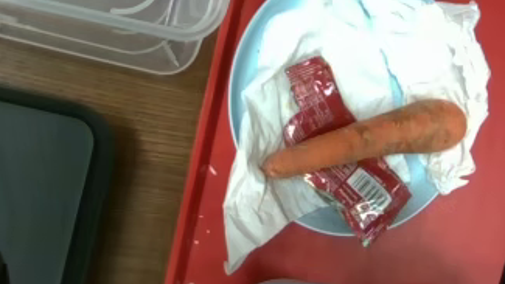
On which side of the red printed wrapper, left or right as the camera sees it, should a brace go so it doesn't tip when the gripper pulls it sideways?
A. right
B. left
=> B. left
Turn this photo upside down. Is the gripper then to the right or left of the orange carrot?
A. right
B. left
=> A. right
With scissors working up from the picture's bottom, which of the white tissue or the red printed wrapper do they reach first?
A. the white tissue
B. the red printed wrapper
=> B. the red printed wrapper
